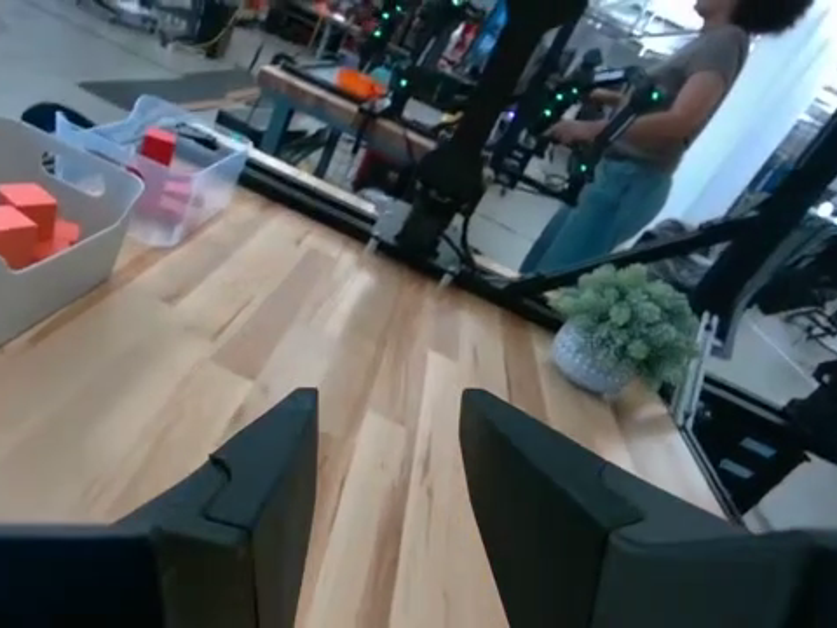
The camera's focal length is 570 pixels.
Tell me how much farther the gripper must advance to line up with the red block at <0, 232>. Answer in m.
0.244 metres.
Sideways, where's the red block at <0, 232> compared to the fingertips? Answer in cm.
22.4 centimetres left.
